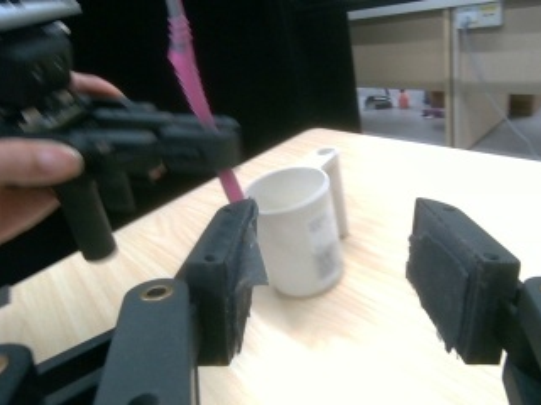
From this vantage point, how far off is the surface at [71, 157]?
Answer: 19.3 cm.
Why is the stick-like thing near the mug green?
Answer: It isn't green; it's pink.
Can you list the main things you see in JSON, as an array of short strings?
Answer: ["white mug", "pink stick-like object", "black gripper fingers", "hand", "wooden table"]
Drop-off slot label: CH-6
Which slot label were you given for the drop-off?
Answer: CH-6
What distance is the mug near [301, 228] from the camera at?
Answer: 28.6 cm.
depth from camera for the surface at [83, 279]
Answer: 45.1 cm.
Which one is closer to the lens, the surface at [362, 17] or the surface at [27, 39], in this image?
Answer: The surface at [27, 39].
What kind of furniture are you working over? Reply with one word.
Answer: Table
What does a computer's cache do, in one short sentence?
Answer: It keeps frequently used data close at hand so it can be accessed faster.
